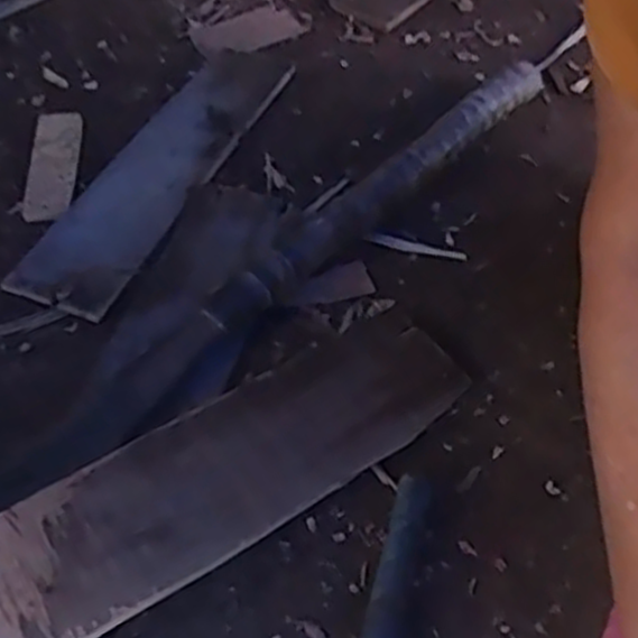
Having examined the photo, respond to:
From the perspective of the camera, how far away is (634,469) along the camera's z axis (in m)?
0.356

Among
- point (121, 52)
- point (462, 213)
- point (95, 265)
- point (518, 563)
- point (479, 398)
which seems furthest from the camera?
point (121, 52)

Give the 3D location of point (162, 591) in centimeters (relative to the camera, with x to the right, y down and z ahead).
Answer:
(-8.2, 14.2, 44.1)

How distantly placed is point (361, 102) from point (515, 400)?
1.098ft

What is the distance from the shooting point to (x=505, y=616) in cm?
46.5

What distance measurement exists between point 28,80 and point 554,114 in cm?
47.3

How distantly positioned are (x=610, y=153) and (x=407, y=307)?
270 mm

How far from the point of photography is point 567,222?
673mm

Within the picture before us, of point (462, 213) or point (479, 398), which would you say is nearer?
point (479, 398)

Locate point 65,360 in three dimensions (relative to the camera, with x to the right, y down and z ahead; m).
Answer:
(-0.168, 0.028, 0.568)

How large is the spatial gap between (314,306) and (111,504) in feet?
0.692

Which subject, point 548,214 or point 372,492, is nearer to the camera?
point 372,492

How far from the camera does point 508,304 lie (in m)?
0.615

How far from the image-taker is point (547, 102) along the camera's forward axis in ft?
2.561

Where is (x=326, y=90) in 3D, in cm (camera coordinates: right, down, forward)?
(0.6, -20.3, 78.7)

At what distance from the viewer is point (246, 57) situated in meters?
0.811

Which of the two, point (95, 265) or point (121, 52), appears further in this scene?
point (121, 52)

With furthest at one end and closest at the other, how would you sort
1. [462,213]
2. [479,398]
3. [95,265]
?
[462,213] → [95,265] → [479,398]

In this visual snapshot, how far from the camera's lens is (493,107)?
0.721m

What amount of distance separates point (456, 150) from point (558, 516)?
30.9 centimetres

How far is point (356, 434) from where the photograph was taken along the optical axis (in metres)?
0.518

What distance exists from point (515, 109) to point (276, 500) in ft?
1.405

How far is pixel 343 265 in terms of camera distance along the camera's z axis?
2.063 feet
